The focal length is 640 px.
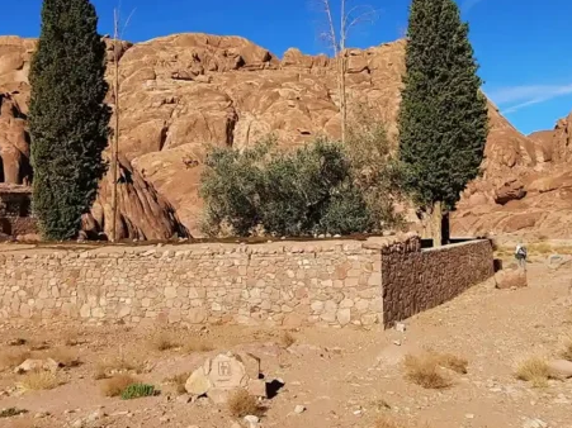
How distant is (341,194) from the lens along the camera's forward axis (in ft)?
91.3

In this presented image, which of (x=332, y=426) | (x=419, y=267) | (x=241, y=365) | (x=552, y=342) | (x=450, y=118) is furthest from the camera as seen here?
(x=450, y=118)

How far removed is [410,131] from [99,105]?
14.4 metres

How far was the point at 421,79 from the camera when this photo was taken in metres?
29.1

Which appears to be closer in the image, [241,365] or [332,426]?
[332,426]

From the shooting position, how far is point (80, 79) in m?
28.2

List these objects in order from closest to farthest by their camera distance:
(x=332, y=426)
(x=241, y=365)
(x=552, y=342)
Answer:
1. (x=332, y=426)
2. (x=241, y=365)
3. (x=552, y=342)

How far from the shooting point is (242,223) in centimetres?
2882

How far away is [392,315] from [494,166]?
202 ft

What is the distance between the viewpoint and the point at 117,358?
1508cm

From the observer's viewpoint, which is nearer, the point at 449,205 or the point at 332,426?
the point at 332,426

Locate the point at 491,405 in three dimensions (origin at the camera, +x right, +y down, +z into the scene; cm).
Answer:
(323, 300, 1049)

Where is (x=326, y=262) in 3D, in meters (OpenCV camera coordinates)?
(1.11, 1.32, 17.93)

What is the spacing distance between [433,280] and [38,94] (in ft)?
62.2

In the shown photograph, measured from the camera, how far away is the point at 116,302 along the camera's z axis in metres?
19.5

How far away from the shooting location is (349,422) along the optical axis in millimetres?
9834

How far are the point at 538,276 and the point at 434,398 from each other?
64.5 feet

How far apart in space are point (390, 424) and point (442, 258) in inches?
575

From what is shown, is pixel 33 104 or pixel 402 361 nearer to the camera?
pixel 402 361

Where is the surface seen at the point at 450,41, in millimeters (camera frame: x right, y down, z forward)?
(7550, -7960, 28932)

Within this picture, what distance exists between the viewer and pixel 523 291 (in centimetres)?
2456

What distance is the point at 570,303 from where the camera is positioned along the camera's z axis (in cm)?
2043

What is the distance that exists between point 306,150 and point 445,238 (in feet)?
29.3
